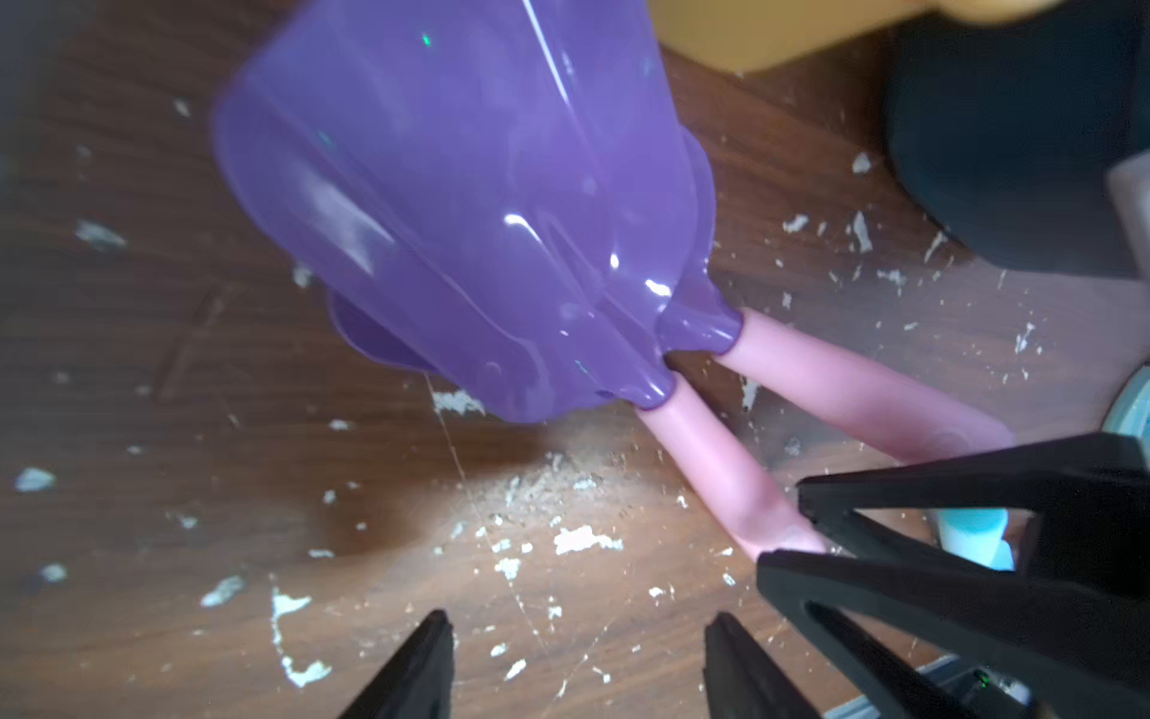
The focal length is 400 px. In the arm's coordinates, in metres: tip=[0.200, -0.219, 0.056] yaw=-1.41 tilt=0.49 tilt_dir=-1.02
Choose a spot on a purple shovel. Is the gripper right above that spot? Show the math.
Purple shovel: at (457, 148)
Going straight down, the gripper lands at: (521, 509)
Error right in the picture ≈ -0.015 m
Error up in the picture ≈ 0.094 m
Picture right, in the arm's axes = (cos(yaw), sin(yaw)) = (cos(-1.41), sin(-1.41)) = (0.160, -0.987)
Picture up, in the arm's axes = (-sin(yaw), cos(yaw)) = (0.987, 0.160)
Move = error right * picture right + error up * picture up = -0.015 * (0.160, -0.987) + 0.094 * (0.987, 0.160) = (0.090, 0.030) m
Goal = tip + move = (0.200, -0.219) + (0.090, 0.030) = (0.290, -0.189) m
Length of the move = sqrt(0.090^2 + 0.030^2) = 0.095 m
Lined up (within 0.02 m)? 0.095 >= 0.02, so no
